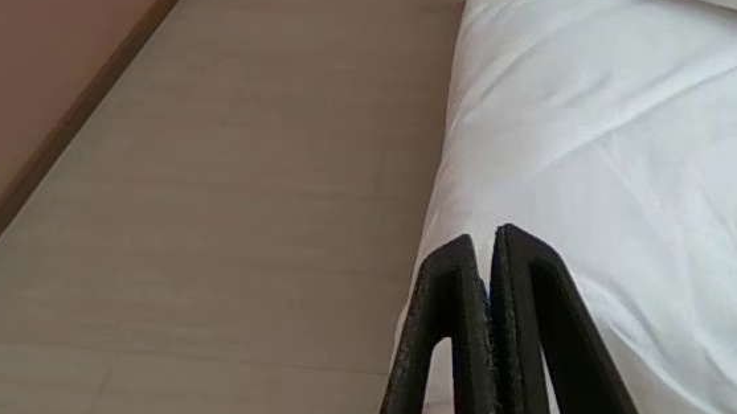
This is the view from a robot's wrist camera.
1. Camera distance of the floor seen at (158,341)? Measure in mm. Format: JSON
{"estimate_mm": 1117}
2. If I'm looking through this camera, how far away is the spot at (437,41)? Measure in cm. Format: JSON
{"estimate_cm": 185.9}
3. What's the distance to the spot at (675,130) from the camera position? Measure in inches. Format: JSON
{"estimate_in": 18.0}
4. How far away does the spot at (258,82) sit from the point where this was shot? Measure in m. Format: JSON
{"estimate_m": 1.701}
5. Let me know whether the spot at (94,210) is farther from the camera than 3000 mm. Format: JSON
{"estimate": false}
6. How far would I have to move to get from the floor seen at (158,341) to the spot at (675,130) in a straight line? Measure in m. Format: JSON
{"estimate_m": 0.820}
